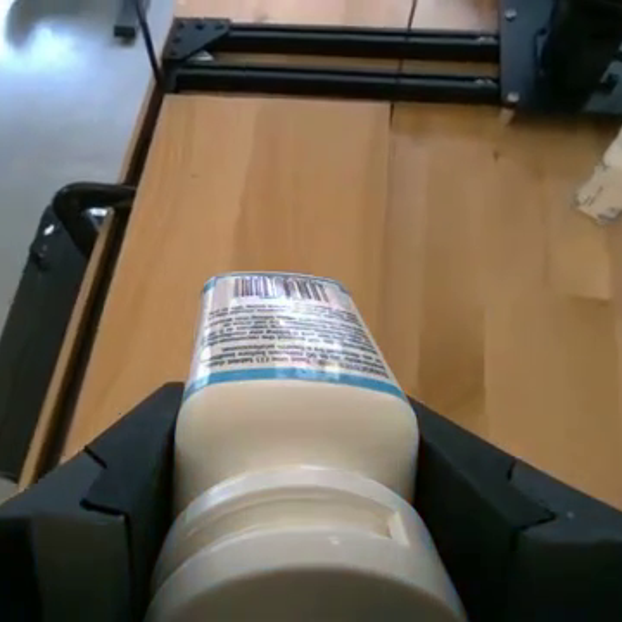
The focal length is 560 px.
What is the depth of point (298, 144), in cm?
49.2
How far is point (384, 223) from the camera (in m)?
0.467
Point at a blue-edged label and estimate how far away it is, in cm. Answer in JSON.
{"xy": [284, 330], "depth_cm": 10.2}
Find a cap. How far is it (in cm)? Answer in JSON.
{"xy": [298, 545], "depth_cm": 6.4}
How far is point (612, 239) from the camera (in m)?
0.443
